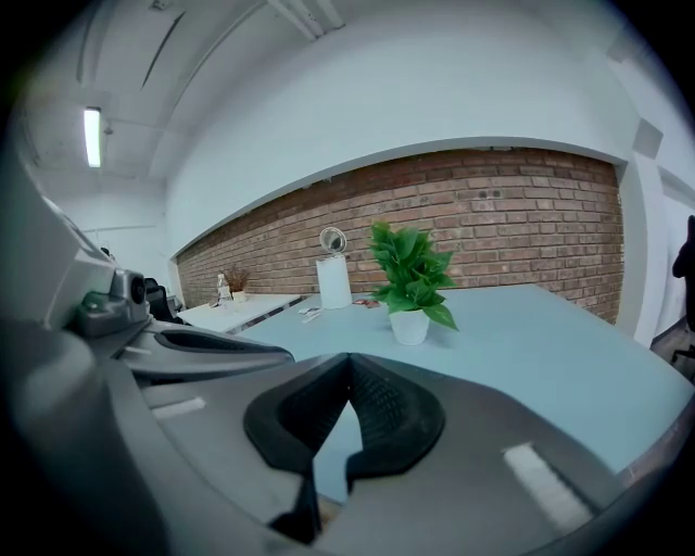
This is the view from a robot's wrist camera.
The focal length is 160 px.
Prompt: What's the 3D distance the point at (x=298, y=138) to the plant at (x=411, y=277)? (Use 'none' if it's out of view.)
Response: The plant at (x=411, y=277) lies at a distance from the point at (x=298, y=138) of about 950 millimetres.

Prompt: Find the depth of the point at (x=397, y=153).
Response: The z-distance from the camera to the point at (x=397, y=153) is 618 millimetres.

Prompt: How far away does the point at (x=458, y=286) sit from the point where this was shot?
Response: The distance from the camera to the point at (x=458, y=286) comes out to 692 millimetres.

